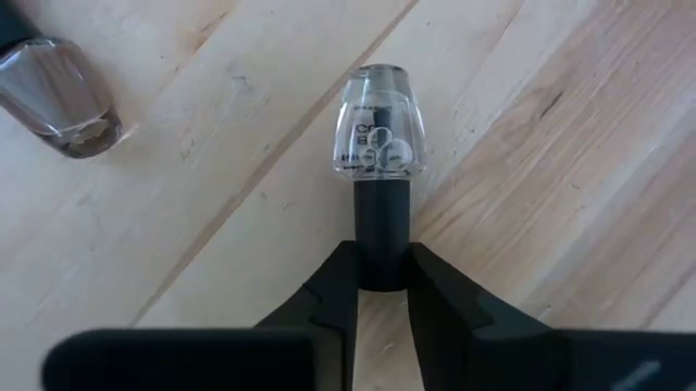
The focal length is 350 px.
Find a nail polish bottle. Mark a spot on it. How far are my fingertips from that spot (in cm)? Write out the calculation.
Where the fingertips would meet: at (383, 257), depth ≈ 10.9 cm
Nail polish bottle: at (54, 91), depth ≈ 9.2 cm
Ahead = object depth - fingertip depth = 9.2 - 10.9 = -1.7 cm
Right of the fingertips ≈ -8.8 cm
Down from the fingertips ≈ -4.6 cm
Distance = √(ahead² + right² + down²) = √((-1.7)² + (-8.8)² + (-4.6)²) = 10.1 cm
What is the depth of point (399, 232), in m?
0.091
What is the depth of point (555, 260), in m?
0.096
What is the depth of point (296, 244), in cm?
9.8
